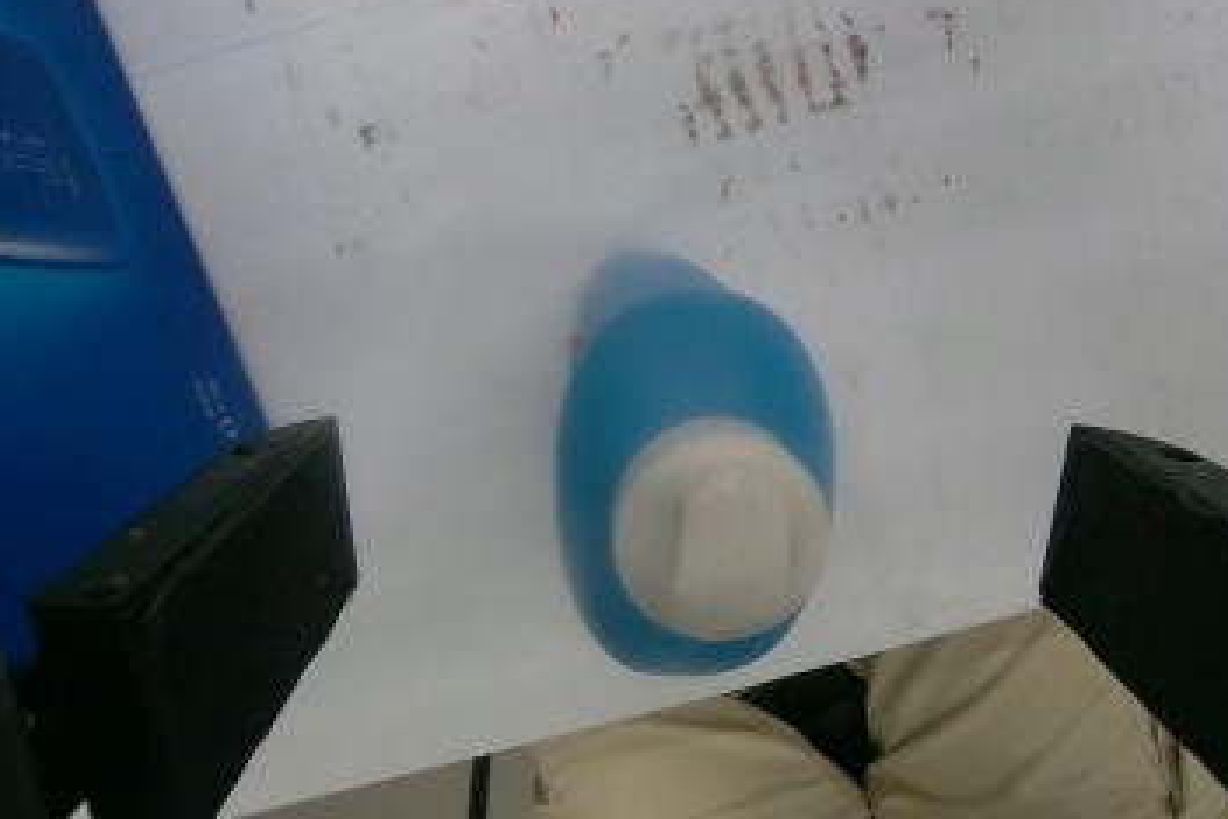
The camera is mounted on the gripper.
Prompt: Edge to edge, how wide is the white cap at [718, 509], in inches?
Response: Around 1.2 in across.

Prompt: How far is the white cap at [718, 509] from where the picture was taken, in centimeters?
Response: The white cap at [718, 509] sits about 10.3 cm away.

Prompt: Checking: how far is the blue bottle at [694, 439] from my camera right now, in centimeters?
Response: I'd estimate 11.4 cm.

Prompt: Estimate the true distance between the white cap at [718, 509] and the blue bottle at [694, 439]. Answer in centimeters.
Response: Just about 1.4 cm.

